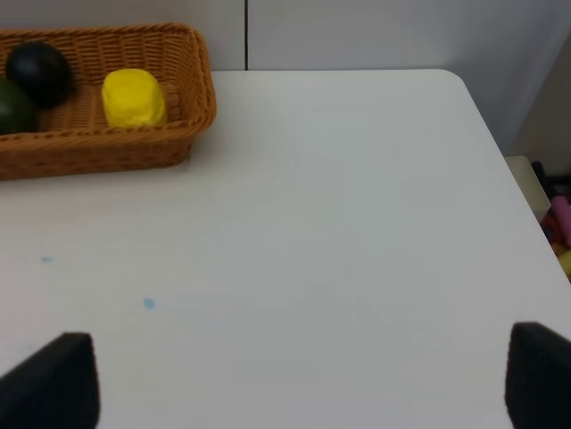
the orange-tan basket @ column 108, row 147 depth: 49.7 cm
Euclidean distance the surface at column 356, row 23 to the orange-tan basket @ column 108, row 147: 33.5 cm
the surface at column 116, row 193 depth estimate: 52.3 cm
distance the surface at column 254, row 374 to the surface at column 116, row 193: 23.3 cm
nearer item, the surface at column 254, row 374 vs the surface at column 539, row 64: the surface at column 254, row 374
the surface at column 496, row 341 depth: 43.1 cm
